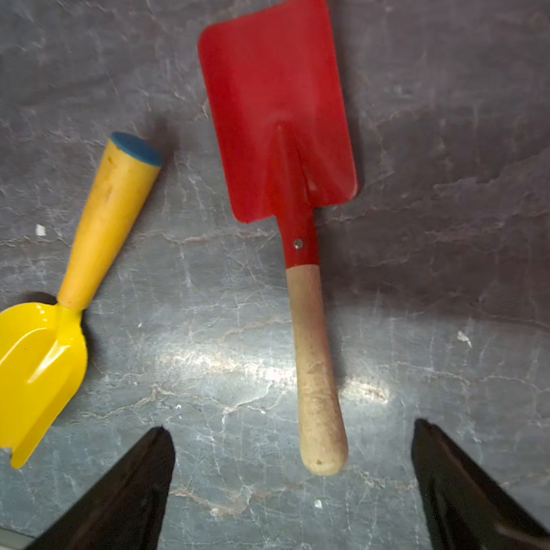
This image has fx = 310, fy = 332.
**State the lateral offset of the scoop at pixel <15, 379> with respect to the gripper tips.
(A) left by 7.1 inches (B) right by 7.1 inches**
(A) left by 7.1 inches

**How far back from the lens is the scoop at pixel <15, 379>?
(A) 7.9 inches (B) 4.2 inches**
(A) 7.9 inches

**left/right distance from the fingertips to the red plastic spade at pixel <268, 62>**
Left by 0.5 inches.

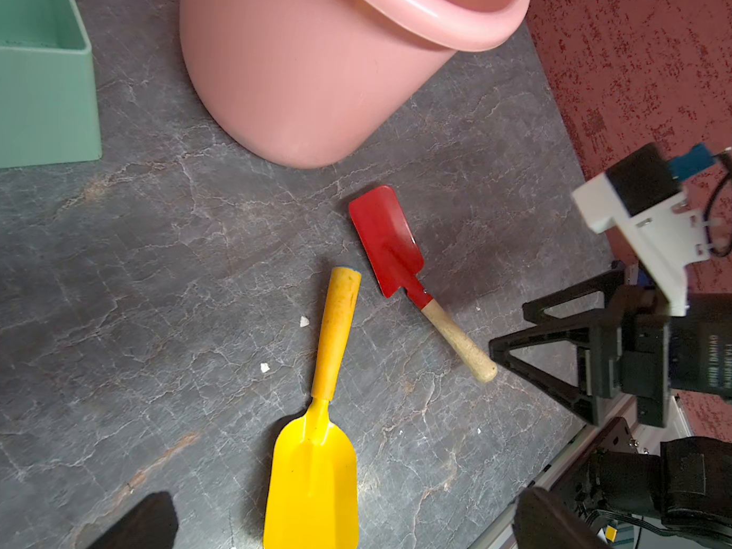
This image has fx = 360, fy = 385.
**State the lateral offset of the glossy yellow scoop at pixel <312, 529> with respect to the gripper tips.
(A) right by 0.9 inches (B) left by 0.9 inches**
(B) left by 0.9 inches

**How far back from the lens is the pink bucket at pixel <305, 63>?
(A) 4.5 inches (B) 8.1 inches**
(B) 8.1 inches

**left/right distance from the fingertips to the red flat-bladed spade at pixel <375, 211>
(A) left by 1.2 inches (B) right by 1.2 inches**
(B) right by 1.2 inches

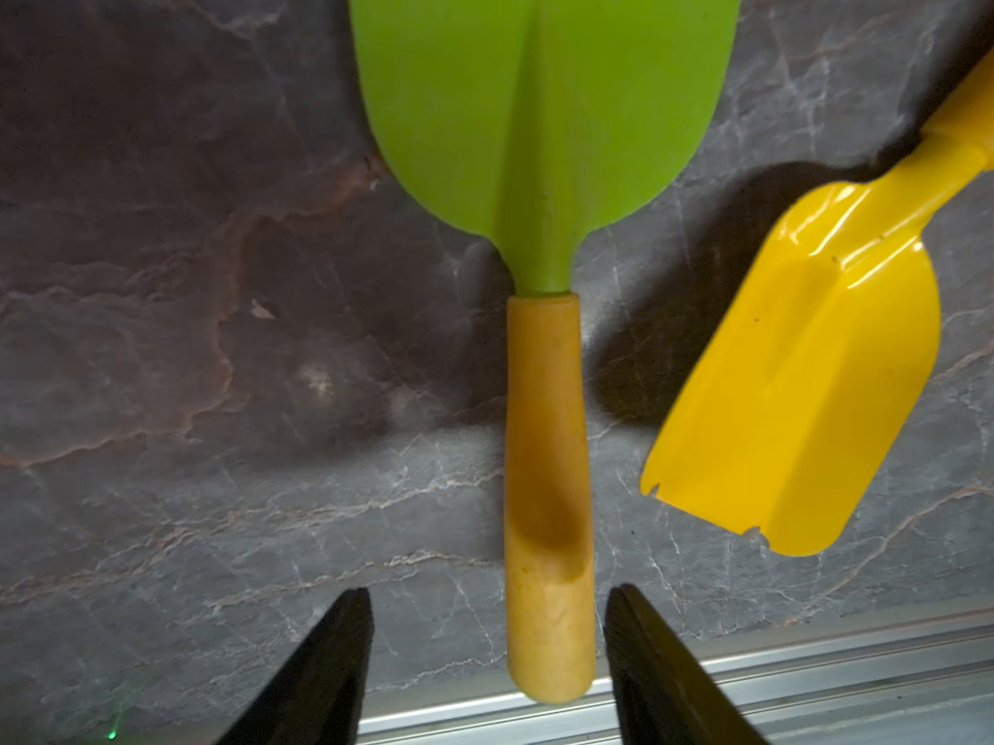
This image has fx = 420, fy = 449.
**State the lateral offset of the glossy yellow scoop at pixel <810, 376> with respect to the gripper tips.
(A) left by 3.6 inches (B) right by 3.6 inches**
(B) right by 3.6 inches

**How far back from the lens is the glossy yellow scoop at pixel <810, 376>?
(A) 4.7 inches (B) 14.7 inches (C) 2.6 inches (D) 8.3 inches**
(A) 4.7 inches

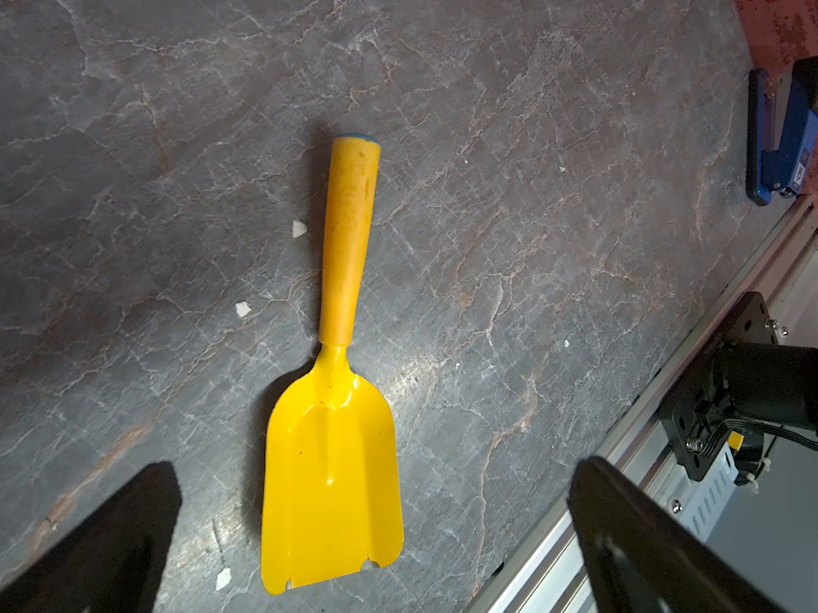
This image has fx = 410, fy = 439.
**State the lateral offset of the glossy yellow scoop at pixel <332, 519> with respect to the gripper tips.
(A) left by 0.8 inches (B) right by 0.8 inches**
(A) left by 0.8 inches

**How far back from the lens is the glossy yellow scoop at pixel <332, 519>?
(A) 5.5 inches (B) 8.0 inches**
(B) 8.0 inches

